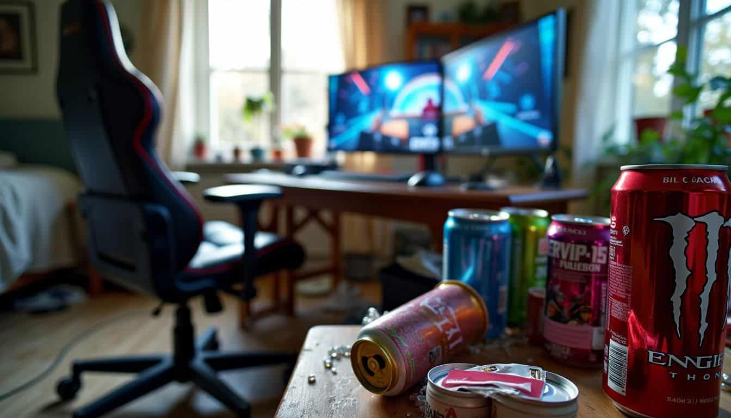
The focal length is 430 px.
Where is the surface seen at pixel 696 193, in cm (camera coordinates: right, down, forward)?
(24, -1, 32)

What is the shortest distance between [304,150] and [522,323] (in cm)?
262

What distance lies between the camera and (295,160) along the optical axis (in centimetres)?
307

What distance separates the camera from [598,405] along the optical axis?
15.1 inches

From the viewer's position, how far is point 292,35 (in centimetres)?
312

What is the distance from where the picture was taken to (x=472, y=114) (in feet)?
4.54

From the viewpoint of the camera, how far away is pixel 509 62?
1.19m

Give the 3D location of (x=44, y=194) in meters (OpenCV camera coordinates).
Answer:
(-1.75, -0.08, 2.37)

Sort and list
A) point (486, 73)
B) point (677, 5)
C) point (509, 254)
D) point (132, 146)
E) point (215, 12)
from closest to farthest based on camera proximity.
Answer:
point (509, 254)
point (132, 146)
point (486, 73)
point (677, 5)
point (215, 12)

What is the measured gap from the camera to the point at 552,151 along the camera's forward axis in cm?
110

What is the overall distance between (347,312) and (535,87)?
1444 mm

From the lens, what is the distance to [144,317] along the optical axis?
2.18 metres

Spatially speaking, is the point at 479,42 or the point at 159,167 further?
the point at 479,42

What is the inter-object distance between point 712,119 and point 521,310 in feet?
4.05

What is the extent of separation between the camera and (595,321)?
46 centimetres

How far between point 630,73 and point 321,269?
6.69 ft

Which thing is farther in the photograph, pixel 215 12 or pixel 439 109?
pixel 215 12

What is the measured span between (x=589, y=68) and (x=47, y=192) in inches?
120

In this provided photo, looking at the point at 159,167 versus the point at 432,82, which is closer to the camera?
the point at 159,167

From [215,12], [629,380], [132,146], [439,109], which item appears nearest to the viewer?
[629,380]

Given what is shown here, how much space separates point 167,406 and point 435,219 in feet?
3.45

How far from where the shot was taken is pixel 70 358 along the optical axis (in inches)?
67.0

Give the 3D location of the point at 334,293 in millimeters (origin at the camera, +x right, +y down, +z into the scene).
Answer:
(-171, 463, 2373)
